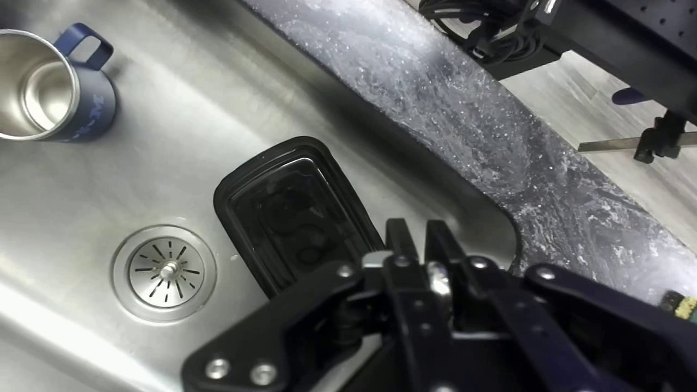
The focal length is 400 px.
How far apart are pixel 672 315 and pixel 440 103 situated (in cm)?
27.3

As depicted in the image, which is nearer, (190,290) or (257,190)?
(257,190)

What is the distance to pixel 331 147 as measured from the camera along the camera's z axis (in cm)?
49.1

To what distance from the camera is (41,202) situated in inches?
17.72

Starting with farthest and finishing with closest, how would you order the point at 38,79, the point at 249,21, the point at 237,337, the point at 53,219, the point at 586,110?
the point at 586,110 > the point at 53,219 > the point at 38,79 > the point at 249,21 > the point at 237,337

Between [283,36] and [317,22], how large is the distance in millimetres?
31

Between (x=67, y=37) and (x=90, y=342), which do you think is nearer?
(x=67, y=37)

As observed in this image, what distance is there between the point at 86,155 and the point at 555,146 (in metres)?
0.50

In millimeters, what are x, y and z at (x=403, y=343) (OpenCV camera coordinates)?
(12, 31, 84)

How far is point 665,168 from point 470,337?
170.9 centimetres

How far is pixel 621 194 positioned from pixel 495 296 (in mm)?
372

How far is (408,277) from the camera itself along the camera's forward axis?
0.387 ft

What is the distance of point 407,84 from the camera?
344 millimetres

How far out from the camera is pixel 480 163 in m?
0.36

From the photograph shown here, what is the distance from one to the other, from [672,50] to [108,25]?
602mm

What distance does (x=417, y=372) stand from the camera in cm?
7.3

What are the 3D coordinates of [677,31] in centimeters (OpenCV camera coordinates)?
(32.7, -16.6, 39.7)

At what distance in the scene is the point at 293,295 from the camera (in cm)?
10.8

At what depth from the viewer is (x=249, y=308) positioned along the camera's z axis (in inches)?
19.86

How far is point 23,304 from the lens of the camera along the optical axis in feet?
1.48

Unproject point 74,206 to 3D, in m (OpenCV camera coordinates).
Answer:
(-0.312, 0.010, 0.456)

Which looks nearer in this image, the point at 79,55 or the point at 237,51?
the point at 79,55

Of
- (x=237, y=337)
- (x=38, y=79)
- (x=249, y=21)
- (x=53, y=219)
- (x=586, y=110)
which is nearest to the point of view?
(x=237, y=337)
